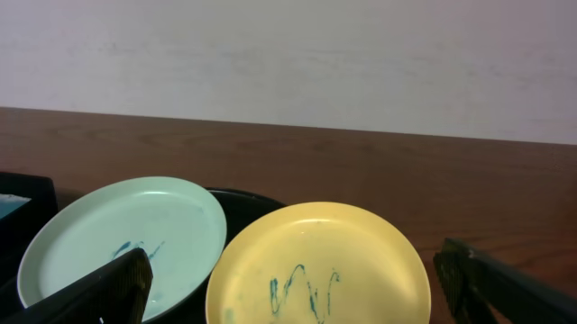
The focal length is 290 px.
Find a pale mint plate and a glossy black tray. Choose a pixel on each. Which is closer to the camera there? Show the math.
Pale mint plate: pixel (126, 235), depth ≈ 31.4 cm
Glossy black tray: pixel (240, 200), depth ≈ 37.3 cm
Comparison: 31.4 < 37.3
Closer: pale mint plate
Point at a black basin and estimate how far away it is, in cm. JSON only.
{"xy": [22, 194], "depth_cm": 37.1}
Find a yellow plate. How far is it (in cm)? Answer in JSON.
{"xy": [321, 261], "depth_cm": 29.0}
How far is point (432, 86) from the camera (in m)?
0.553
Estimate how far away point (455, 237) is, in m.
0.342
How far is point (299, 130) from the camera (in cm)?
58.7
